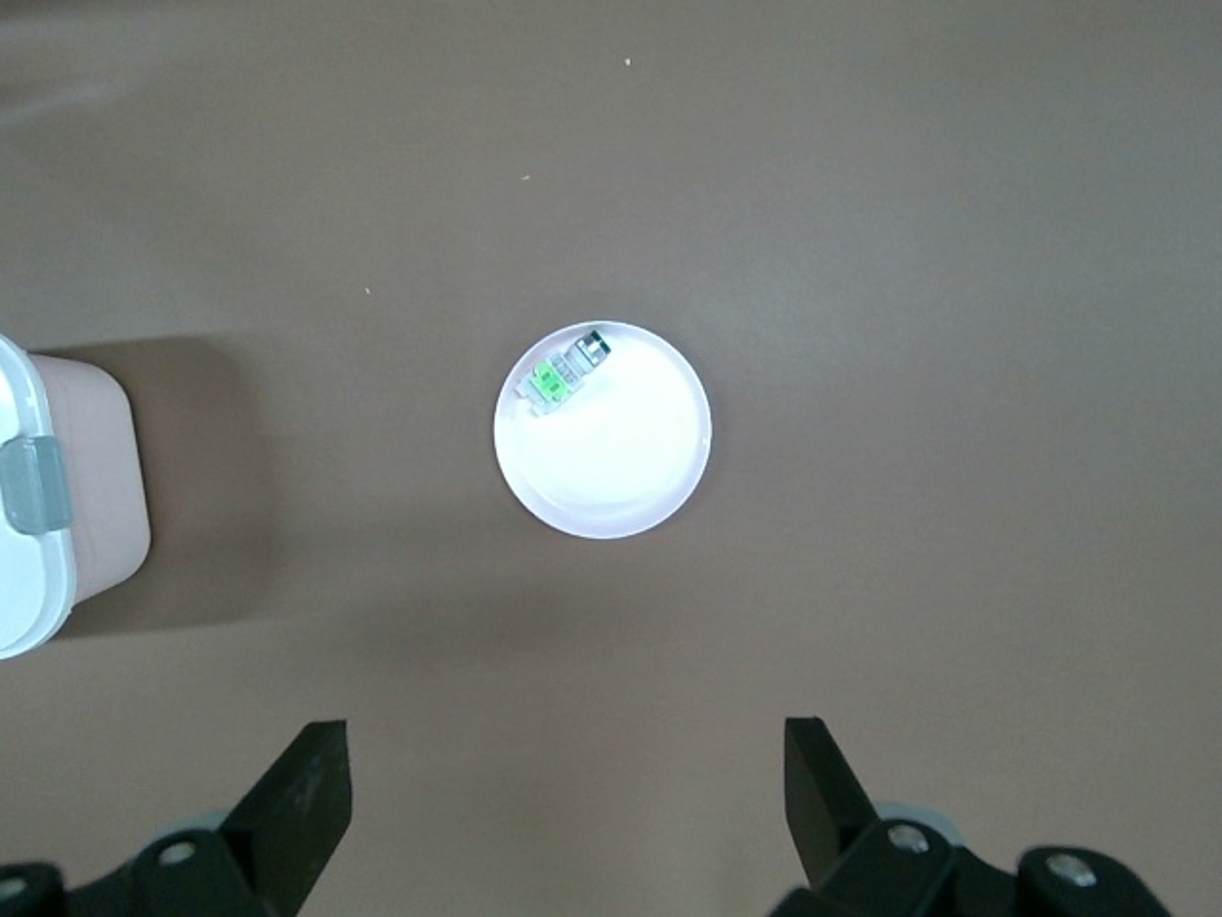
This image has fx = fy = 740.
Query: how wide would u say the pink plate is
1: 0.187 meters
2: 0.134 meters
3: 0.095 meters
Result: 1
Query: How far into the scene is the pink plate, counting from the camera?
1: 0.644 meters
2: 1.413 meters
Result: 1
